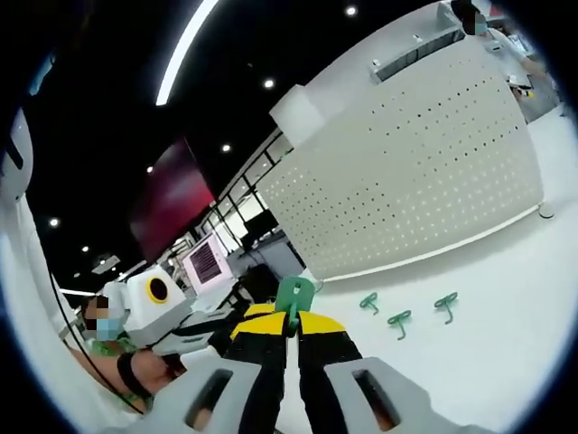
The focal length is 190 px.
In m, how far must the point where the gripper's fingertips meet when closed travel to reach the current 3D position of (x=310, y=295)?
0.005

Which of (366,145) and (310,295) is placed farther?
(366,145)

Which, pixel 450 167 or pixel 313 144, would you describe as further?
pixel 313 144

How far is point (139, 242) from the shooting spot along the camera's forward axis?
2.586 feet

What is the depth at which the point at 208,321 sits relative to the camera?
146 mm

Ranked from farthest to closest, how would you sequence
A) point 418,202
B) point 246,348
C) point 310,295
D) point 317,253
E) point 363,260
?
1. point 317,253
2. point 363,260
3. point 418,202
4. point 310,295
5. point 246,348

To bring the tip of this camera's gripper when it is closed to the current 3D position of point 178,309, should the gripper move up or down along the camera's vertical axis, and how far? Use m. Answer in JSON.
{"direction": "down", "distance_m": 0.033}

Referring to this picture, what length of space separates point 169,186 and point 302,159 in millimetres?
601

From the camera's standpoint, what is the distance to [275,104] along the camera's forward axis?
2.729 m

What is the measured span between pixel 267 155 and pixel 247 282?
9.234ft

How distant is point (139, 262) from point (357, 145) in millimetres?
6851

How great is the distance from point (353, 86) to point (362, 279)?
278.1cm

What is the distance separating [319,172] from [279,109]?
286.9cm

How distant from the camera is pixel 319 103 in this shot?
2513mm

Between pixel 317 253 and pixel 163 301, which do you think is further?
pixel 317 253

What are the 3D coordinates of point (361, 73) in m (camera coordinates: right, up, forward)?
(0.992, 2.130, 1.959)

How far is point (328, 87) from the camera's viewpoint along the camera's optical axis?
7.671ft

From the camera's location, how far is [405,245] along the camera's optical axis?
0.382 m

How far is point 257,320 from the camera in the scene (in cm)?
9.3

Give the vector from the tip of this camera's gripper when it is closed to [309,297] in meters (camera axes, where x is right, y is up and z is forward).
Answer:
(0.001, 0.002, 0.001)

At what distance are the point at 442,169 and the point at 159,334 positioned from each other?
1.564 ft

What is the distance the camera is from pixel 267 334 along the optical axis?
0.260 feet

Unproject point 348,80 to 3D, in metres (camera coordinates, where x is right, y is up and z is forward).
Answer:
(0.820, 2.093, 2.118)

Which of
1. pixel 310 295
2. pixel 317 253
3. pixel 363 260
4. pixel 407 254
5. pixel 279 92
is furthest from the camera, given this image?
pixel 279 92

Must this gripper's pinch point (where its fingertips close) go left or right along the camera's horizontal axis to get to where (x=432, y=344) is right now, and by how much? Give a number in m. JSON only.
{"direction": "right", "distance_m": 0.185}

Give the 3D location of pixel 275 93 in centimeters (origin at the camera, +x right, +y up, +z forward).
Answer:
(-28.7, 234.1, 285.9)

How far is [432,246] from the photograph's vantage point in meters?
0.341
